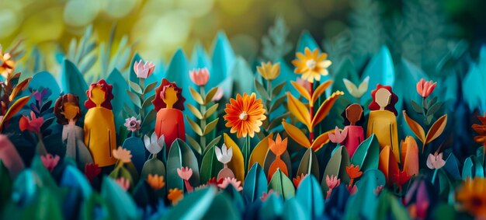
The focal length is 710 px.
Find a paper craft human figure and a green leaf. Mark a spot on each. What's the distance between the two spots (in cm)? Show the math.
Paper craft human figure: pixel (100, 123), depth: about 65.7 cm
Green leaf: pixel (178, 162), depth: about 65.1 cm
Difference across the image: about 8.1 cm
Depth difference = 65.7 - 65.1 = 0.6 cm
Distance = sqrt(difference across the image^2 + depth difference^2) = sqrt(8.1^2 + 0.6^2) = 8.1 cm
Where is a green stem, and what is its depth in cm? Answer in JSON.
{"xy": [203, 118], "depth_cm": 69.7}
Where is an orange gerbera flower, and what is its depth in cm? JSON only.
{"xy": [244, 115], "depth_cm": 67.2}
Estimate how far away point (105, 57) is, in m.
0.916
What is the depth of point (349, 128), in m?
0.676
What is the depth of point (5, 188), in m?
0.562
